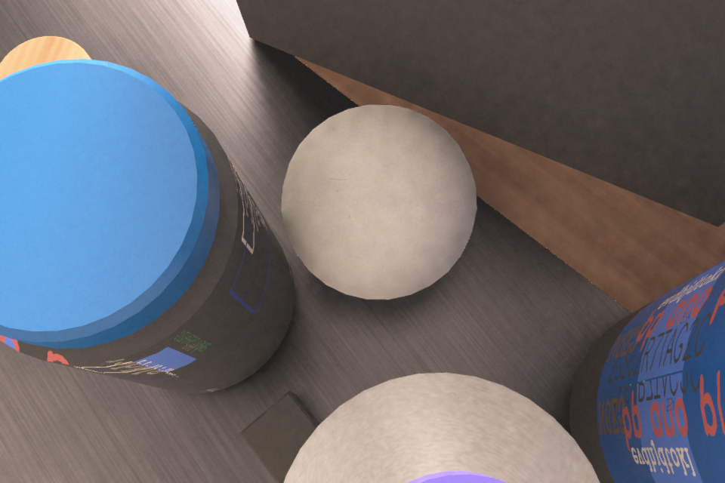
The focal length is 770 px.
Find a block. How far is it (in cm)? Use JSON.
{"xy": [280, 434], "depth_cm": 25.9}
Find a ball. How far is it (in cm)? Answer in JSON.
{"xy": [378, 201], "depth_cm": 23.3}
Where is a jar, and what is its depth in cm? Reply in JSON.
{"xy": [131, 235], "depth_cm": 16.6}
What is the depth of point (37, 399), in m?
0.29
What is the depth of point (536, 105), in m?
0.27
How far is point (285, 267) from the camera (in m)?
0.27
